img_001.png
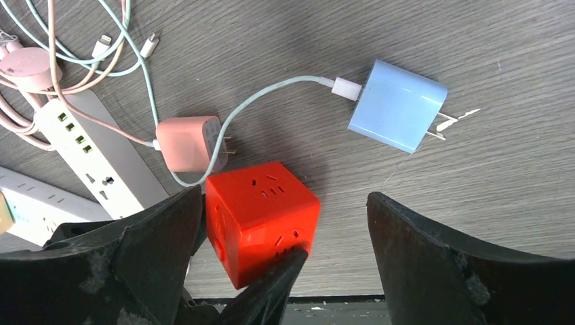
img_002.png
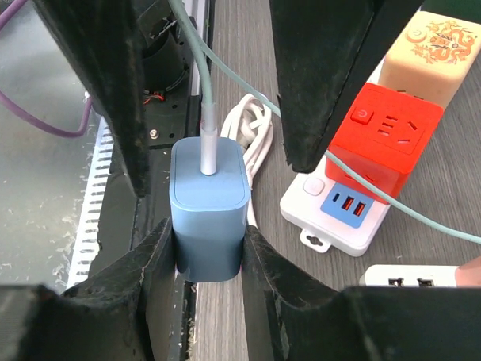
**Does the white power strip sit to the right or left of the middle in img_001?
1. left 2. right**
1

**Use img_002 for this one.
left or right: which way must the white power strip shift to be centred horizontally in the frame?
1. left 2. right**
1

